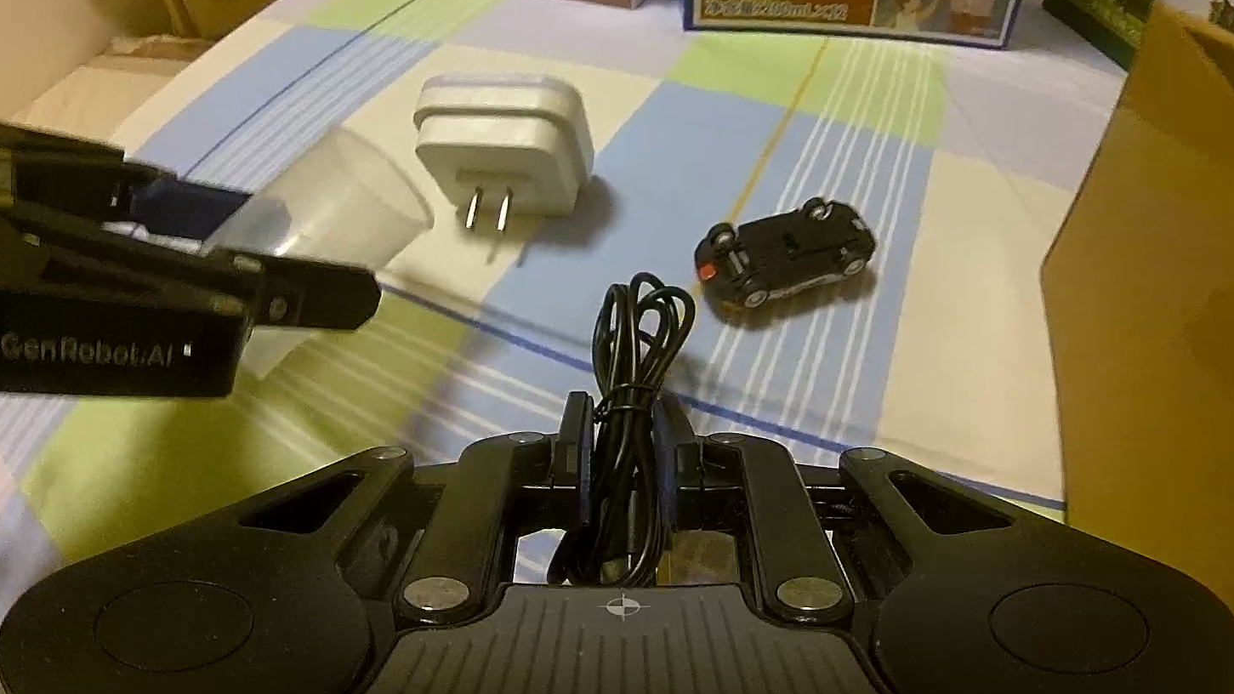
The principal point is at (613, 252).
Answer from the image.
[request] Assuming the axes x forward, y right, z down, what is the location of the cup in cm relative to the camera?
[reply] (17.1, -7.9, -1.7)
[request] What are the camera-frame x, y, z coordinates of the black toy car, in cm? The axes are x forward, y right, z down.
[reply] (21.7, 5.6, -0.2)
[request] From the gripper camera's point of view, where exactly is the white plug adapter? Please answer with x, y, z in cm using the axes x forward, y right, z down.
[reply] (21.5, -3.9, -3.8)
